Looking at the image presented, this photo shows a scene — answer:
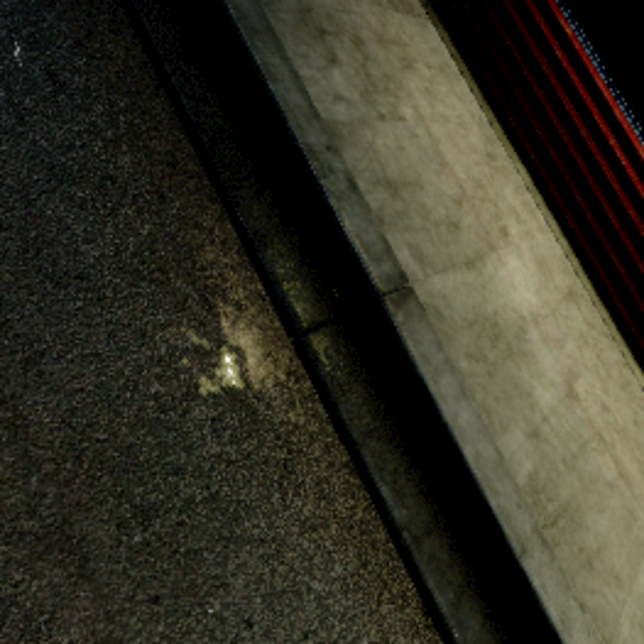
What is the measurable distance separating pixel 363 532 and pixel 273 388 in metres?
0.72

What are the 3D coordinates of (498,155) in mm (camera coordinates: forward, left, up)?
(6014, -1424, 1340)

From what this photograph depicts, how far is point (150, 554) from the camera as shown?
2772 mm

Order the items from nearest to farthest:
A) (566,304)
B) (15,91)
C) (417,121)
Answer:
(15,91) < (417,121) < (566,304)

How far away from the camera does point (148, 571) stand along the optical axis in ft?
8.99

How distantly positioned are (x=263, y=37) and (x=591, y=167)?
11.5 ft

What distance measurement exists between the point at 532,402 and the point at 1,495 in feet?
9.67

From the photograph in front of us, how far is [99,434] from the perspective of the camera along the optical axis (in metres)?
2.81

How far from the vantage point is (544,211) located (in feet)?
21.5

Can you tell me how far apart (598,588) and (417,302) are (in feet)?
5.79

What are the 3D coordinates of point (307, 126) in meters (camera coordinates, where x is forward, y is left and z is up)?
(4.02, 0.06, 1.03)

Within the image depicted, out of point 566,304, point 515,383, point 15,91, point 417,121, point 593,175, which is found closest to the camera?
point 15,91

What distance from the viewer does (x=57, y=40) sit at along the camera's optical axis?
3.42m

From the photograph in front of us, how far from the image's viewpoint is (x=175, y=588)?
2.78m

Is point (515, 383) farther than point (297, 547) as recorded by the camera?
Yes

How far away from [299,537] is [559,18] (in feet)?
16.4

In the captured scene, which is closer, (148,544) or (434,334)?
(148,544)

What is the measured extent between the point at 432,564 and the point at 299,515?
726 mm

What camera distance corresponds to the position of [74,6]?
3586 millimetres

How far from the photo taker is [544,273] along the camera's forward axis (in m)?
5.61

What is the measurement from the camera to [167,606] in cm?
274

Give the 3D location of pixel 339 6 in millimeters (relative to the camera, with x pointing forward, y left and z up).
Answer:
(5042, -121, 2130)

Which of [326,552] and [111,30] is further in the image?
[111,30]
